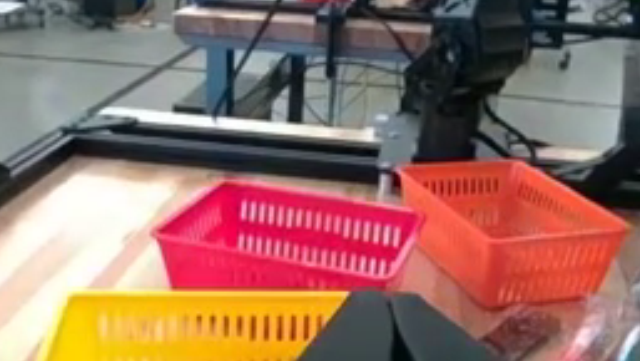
**Of the spot at pixel (x=100, y=312) and the spot at pixel (x=481, y=155), which has the smaller depth?**
The spot at pixel (x=100, y=312)

**What's the depth to the spot at pixel (x=476, y=145)?**
Approx. 0.762 meters

**Out of the spot at pixel (x=596, y=349) and the spot at pixel (x=603, y=292), which one is the farther away?**
The spot at pixel (x=603, y=292)

